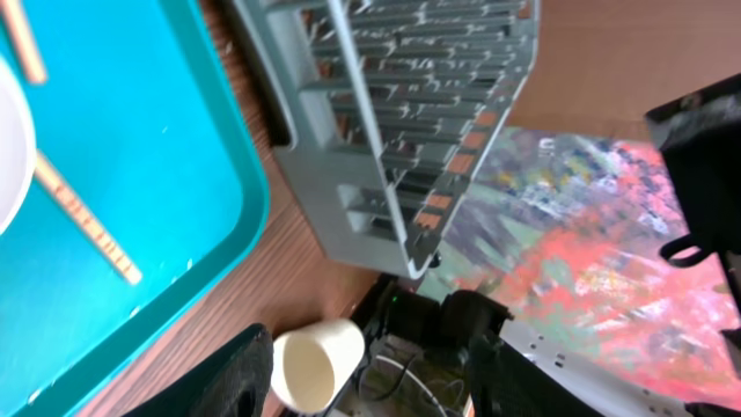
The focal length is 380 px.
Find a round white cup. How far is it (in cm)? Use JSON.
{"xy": [317, 355], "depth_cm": 35.1}
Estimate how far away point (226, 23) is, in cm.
25.5
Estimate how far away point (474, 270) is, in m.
1.153
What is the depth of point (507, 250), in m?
1.047
